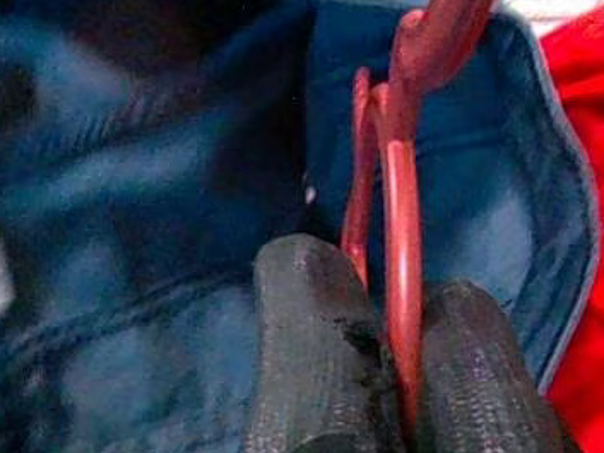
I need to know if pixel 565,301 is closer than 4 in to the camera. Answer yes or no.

No

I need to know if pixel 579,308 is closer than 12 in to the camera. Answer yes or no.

Yes

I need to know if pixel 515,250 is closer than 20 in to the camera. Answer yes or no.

Yes

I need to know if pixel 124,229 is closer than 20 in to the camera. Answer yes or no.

Yes

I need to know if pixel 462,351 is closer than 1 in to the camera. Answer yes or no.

No

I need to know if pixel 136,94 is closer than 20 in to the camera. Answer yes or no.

Yes

